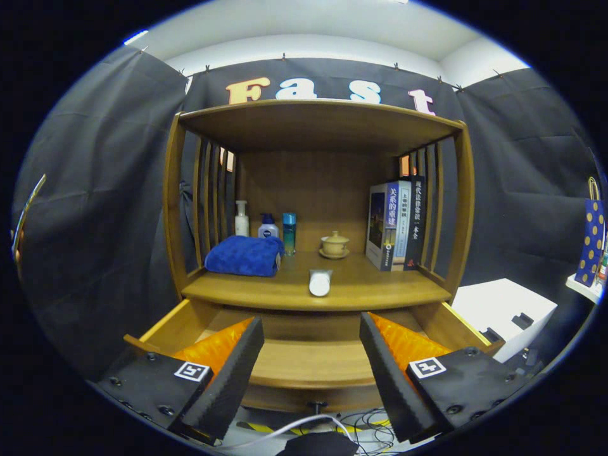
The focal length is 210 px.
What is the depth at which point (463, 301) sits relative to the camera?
527 mm

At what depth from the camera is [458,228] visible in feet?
0.99

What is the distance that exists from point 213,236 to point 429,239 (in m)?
0.57

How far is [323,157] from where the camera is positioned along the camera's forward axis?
630 millimetres

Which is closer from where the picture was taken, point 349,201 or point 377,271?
point 377,271

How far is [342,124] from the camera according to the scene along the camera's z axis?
0.34 m

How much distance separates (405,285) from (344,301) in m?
0.15

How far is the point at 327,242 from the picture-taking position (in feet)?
1.93

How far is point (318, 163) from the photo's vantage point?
2.081ft

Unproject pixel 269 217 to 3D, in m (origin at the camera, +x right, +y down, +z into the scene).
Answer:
(-0.107, -0.038, 0.636)

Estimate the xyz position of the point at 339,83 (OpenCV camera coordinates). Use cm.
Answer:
(18.2, -92.3, 87.0)

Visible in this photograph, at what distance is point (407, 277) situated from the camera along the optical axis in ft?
1.43

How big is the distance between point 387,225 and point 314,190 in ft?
0.93

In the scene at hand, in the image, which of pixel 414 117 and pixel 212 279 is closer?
pixel 414 117

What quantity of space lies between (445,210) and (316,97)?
3.032ft

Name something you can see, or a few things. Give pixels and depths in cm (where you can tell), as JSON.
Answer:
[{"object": "drawer", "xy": [313, 361]}, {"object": "folded blue towel", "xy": [244, 256], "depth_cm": 46.9}, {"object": "countertop", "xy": [382, 288], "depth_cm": 39.2}, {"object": "small white tube", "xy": [320, 282], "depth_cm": 38.8}, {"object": "lid", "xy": [334, 238], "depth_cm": 60.1}]

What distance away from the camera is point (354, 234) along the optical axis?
0.66 m

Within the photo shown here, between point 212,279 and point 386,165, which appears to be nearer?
point 212,279
